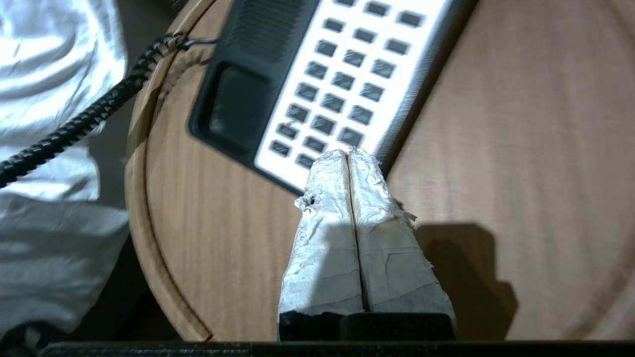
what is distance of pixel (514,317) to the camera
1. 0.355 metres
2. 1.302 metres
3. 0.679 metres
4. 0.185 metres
4.
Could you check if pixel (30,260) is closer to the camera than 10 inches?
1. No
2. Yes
1.
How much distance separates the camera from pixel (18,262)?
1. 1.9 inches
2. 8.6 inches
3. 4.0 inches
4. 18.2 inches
4.
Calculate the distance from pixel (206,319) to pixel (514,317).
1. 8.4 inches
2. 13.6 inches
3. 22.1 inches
1.
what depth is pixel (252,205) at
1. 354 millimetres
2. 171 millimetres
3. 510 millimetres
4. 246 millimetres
4.
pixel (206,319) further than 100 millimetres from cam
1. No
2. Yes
2.
